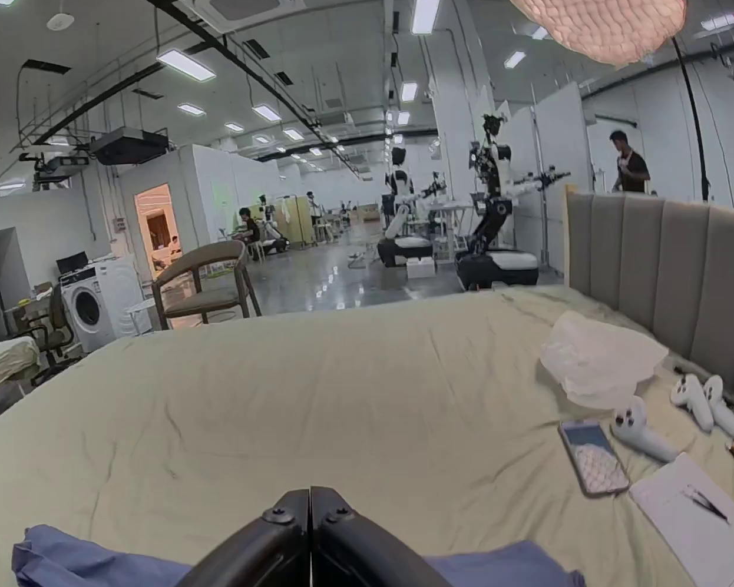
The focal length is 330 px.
When you look at this photo, can you tell me which of the two, the spot at pixel column 440, row 204 or the spot at pixel column 286, row 123, is positioned farther away from the camera that took it? spot at pixel column 286, row 123
How far back is the spot at pixel column 513, row 159 relative to the spot at pixel column 547, row 442, as seen by the camera, in feet? Roughly is fine. Number only. 11
From this vantage point, how far off is the spot at pixel column 165, row 102, in feet? Roughly is fine. Number only. 20
Does the camera see the spot at pixel column 405, row 221 at a greater distance than the spot at pixel column 51, row 449? Write 1 for yes and 0 for no. 1
Taking depth into account, what's the distance between the spot at pixel column 513, row 159 and the spot at pixel column 165, row 102, in feet? Roughly is fine. Number only. 24
